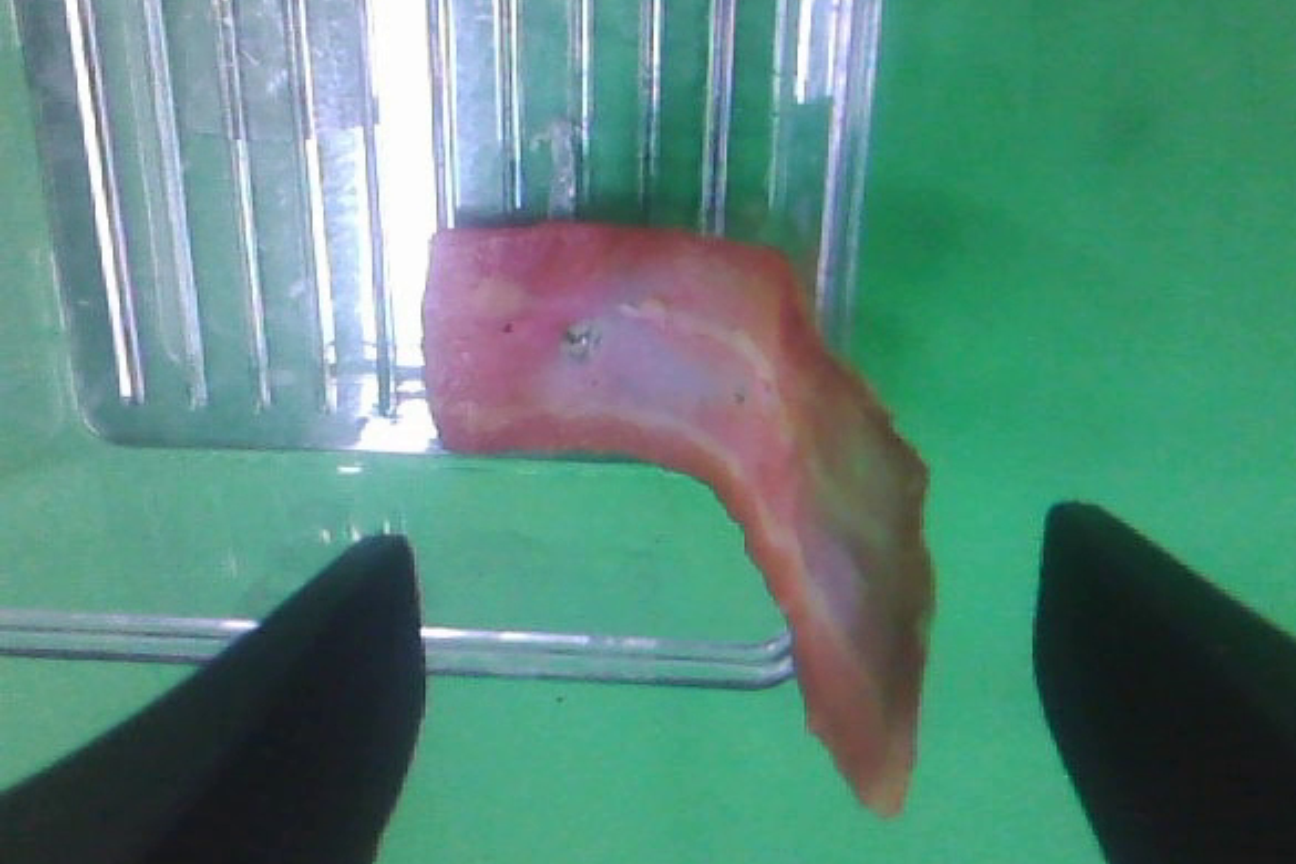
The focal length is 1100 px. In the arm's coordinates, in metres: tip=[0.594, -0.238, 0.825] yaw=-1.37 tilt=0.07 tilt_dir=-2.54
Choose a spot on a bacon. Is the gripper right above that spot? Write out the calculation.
Bacon: at (663, 375)
Going straight down, the gripper lands at: (691, 339)
Offset right in the image: about -0.005 m
Offset up in the image: about -0.007 m
Image right, in the arm's axes = (cos(yaw), sin(yaw)) = (cos(-1.37), sin(-1.37)) = (0.199, -0.980)
Image up, in the arm's axes = (-sin(yaw), cos(yaw)) = (0.980, 0.199)
Move = offset right * image right + offset up * image up = -0.005 * (0.199, -0.980) + (-0.007) * (0.980, 0.199) = (-0.008, 0.004) m
Goal = tip + move = (0.594, -0.238) + (-0.008, 0.004) = (0.586, -0.234) m
Distance to move = sqrt((-0.008)^2 + 0.004^2) = 0.009 m
Lined up (within 0.02 m)? 0.009 < 0.02, so yes
